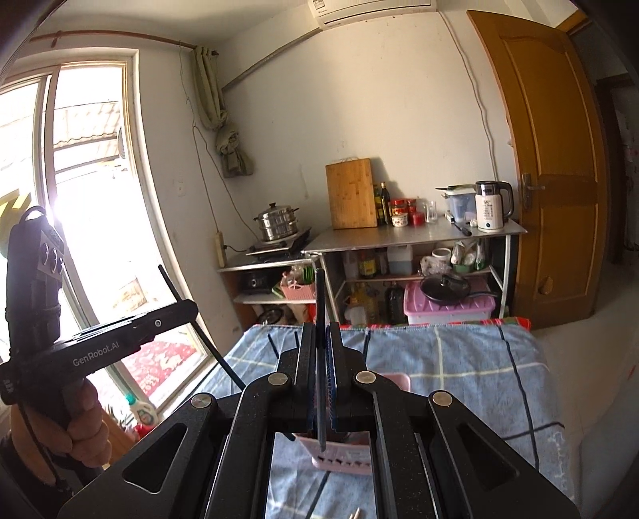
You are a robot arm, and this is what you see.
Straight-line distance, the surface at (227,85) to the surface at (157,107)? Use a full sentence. The distance of the surface at (227,85) from the surface at (157,107) is about 0.67 metres.
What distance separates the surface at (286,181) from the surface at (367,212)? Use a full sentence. Going straight from the surface at (286,181) to the surface at (367,212) covers 0.63 metres.
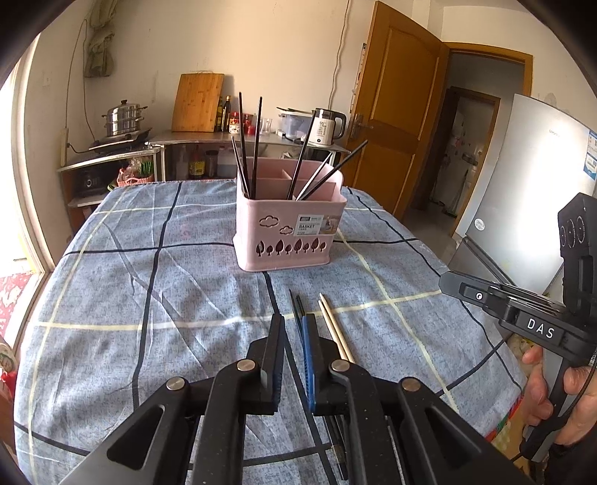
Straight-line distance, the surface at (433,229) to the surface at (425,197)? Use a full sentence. The distance of the surface at (433,229) from the surface at (425,197) is about 0.69 metres.
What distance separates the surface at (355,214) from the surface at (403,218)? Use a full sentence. Going straight from the surface at (355,214) to the surface at (403,218) covers 1.68 metres.
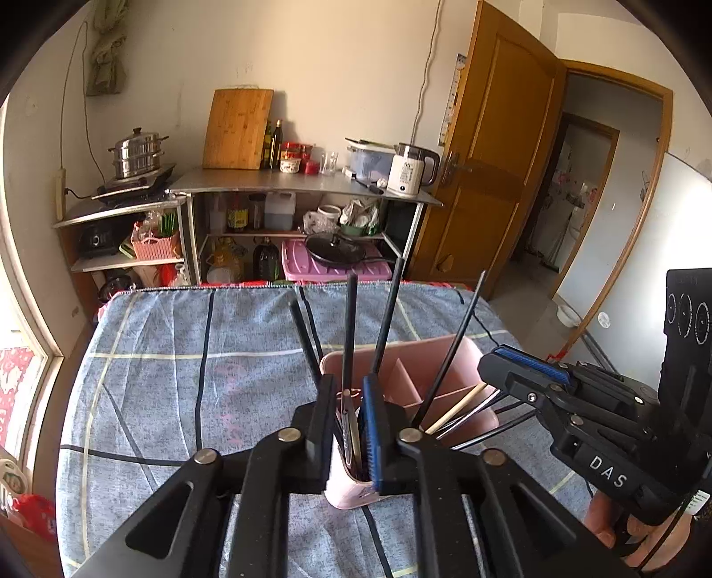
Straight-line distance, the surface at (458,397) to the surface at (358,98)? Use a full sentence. The distance of the surface at (458,397) from the surface at (358,98) is about 1.52 metres.
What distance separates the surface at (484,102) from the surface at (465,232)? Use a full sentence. Going straight from the surface at (484,102) to the surface at (465,232) covers 0.78 metres.
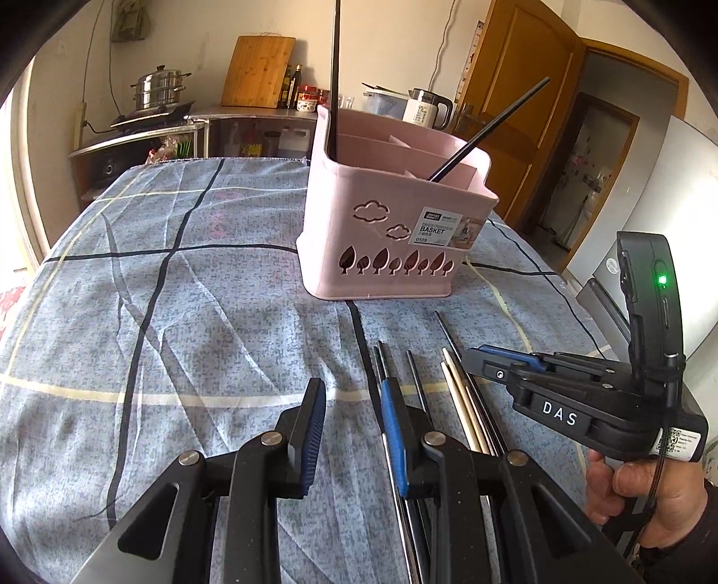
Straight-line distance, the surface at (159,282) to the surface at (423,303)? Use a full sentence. The distance of the surface at (159,282) from the surface at (423,303) is about 0.23 metres.
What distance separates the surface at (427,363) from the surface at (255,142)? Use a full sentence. Going straight from the surface at (427,363) to the surface at (255,142) covers 1.46 metres.
